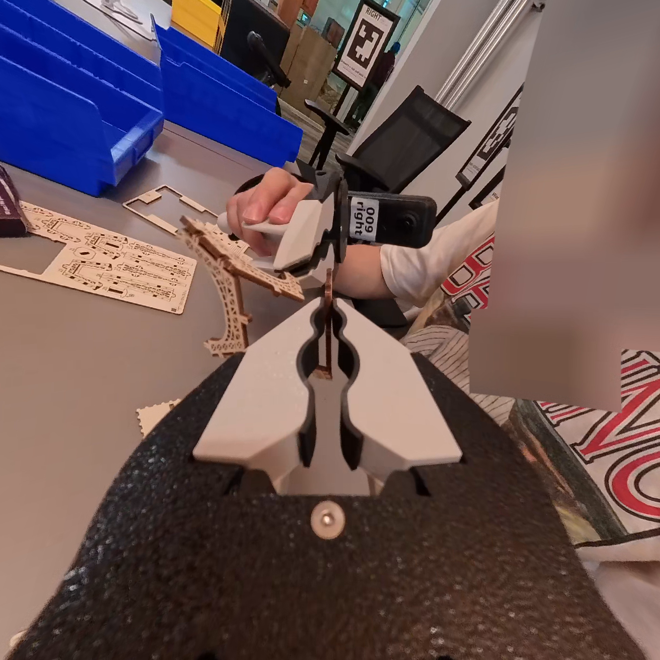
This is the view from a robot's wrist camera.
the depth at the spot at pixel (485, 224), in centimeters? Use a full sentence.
The spot at pixel (485, 224) appears at a camera distance of 37.7 centimeters.
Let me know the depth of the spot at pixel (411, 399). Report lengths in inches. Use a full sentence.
From the lens, the spot at pixel (411, 399) is about 3.1 inches away.
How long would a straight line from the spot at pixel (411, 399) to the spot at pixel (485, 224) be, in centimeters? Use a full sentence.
The spot at pixel (411, 399) and the spot at pixel (485, 224) sit about 38.9 centimeters from each other.
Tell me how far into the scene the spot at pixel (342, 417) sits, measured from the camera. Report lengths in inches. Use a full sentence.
In camera coordinates, the spot at pixel (342, 417) has a depth of 2.9 inches.
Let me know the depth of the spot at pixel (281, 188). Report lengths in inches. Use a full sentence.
The camera sees the spot at pixel (281, 188) at a depth of 8.4 inches.
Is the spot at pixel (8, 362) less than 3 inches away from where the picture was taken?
Nope
